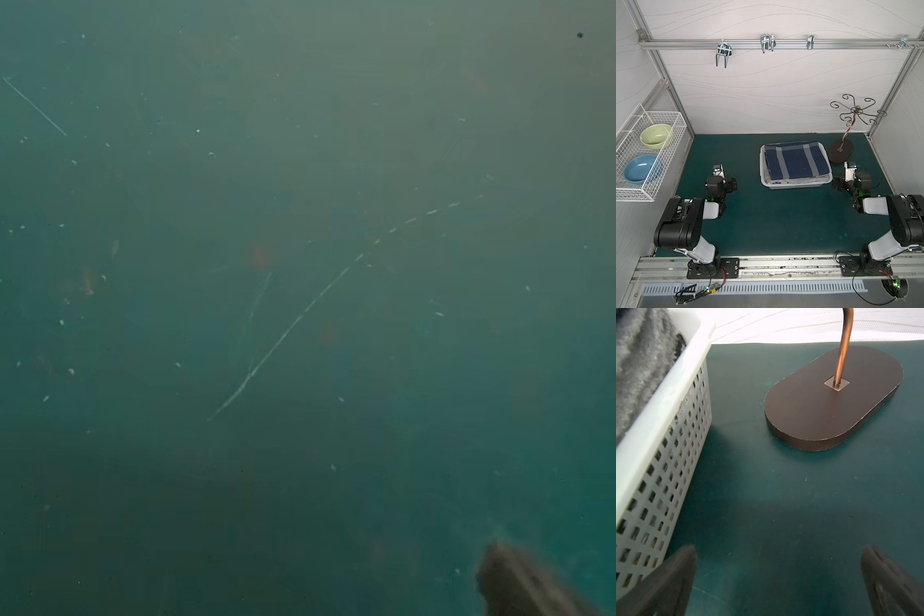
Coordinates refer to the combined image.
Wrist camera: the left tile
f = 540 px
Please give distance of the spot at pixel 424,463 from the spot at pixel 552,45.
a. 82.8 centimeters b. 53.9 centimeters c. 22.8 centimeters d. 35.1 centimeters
c.
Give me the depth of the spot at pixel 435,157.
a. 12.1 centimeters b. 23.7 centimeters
b.
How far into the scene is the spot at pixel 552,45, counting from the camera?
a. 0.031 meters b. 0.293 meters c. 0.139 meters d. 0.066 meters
b.
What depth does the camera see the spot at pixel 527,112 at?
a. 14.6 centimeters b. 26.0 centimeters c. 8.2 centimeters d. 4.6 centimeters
b.
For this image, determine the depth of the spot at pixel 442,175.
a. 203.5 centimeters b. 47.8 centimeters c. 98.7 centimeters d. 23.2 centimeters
d.
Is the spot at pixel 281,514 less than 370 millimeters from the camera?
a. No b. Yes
b.
